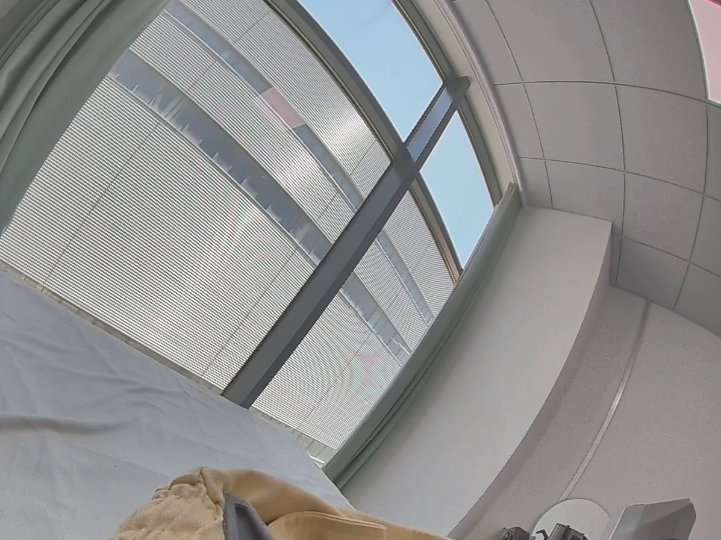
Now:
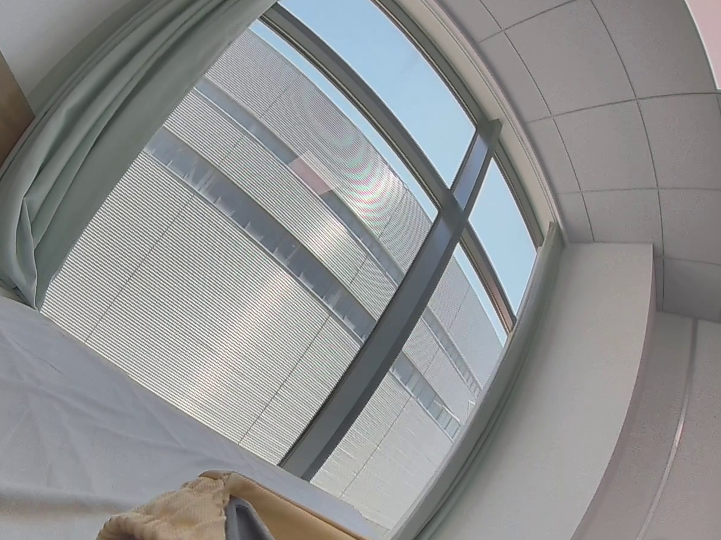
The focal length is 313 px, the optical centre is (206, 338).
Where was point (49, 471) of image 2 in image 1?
[3, 399]
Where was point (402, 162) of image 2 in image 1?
[357, 111]
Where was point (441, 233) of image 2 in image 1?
[391, 181]
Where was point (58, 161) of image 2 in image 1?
[2, 121]
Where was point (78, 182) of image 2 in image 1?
[22, 138]
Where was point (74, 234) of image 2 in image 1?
[22, 188]
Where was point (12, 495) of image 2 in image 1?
out of view
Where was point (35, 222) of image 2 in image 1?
out of view
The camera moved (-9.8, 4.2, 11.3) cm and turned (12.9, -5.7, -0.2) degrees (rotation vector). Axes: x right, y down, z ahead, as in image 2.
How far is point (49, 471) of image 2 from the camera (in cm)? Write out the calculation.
Same point in image 1: (3, 399)
Lens distortion: too large to triangulate
Depth by eye ≈ 32.9 cm
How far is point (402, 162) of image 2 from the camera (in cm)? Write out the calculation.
Same point in image 1: (357, 111)
Lens distortion: too large to triangulate
Depth by eye ≈ 133.5 cm
